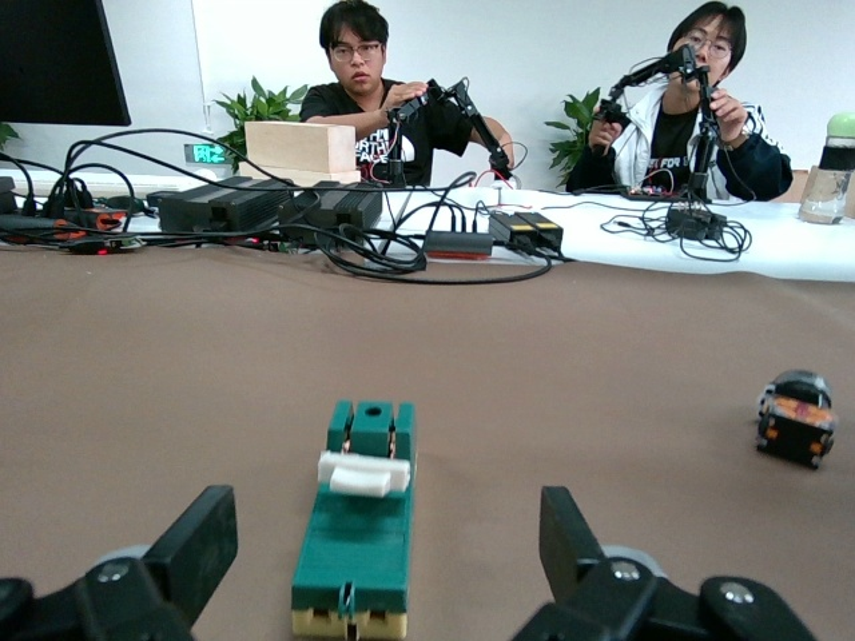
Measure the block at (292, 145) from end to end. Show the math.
True span ≈ 26.0 cm
Edge pixels: (247, 143), (354, 150)
Apparent span = √((354 - 247)² + (150 - 143)²) = 107 px
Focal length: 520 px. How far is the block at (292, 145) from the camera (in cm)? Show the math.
Distance = focal length · true span / apparent span = 520 · 26.0 / 107 = 126.4 cm
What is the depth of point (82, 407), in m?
0.340
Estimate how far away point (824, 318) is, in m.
0.539
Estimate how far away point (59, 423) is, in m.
0.323
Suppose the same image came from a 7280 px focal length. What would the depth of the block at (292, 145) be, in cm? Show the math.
Distance = focal length · true span / apparent span = 7280 · 26.0 / 107 = 1769.0 cm
